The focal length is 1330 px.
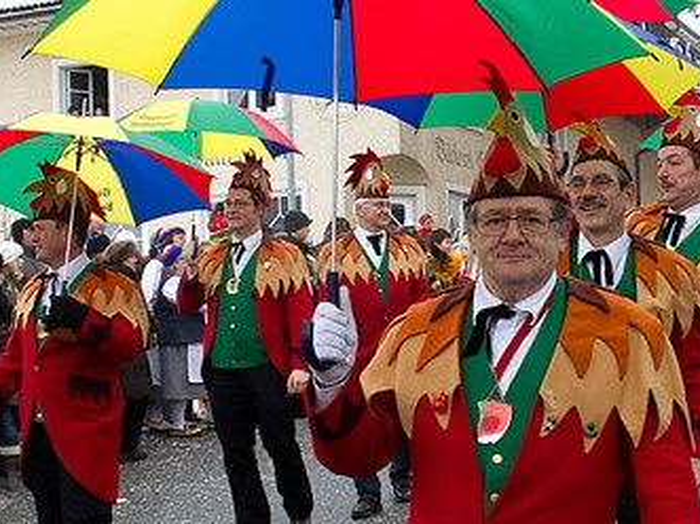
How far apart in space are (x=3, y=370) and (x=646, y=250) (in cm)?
309

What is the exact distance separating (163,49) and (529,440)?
194 cm

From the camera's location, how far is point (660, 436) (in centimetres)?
330

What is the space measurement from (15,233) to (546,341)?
10.2 metres

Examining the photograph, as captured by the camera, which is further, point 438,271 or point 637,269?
point 438,271

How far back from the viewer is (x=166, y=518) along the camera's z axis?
875cm

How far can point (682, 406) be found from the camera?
3.41 meters

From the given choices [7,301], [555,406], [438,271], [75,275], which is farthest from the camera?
[438,271]

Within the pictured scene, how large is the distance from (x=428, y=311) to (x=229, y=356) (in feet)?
13.9

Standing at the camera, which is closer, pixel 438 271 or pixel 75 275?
pixel 75 275

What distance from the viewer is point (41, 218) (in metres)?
6.18

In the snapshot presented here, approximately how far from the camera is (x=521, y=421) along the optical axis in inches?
129

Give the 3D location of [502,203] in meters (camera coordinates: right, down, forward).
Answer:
(0.38, -0.15, 3.40)

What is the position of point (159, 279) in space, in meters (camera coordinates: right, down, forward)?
(-1.84, 0.17, 12.76)

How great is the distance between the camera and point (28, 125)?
635 cm

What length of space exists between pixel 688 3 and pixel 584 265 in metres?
1.64

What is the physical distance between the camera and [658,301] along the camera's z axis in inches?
185

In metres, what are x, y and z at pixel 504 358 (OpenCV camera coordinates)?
(0.38, 0.24, 3.33)

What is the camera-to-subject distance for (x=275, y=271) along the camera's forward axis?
25.4 ft

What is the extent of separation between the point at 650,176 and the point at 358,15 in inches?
1407

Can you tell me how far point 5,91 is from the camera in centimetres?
2356

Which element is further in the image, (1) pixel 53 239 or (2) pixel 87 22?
(1) pixel 53 239

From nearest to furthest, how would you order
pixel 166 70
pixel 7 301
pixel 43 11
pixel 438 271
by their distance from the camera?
pixel 166 70 < pixel 7 301 < pixel 438 271 < pixel 43 11
